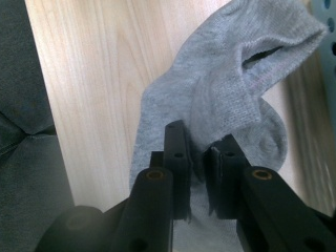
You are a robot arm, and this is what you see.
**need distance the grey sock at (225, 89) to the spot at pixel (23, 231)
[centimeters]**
32.1 cm or so.

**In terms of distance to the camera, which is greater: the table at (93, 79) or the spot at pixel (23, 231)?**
I think the spot at pixel (23, 231).

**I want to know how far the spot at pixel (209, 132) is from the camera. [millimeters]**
Approximately 95 mm.

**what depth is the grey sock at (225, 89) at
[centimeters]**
Roughly 8.9 cm from the viewpoint.

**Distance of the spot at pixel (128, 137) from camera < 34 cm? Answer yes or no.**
Yes.

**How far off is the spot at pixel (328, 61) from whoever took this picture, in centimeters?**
Close to 15.0 cm.

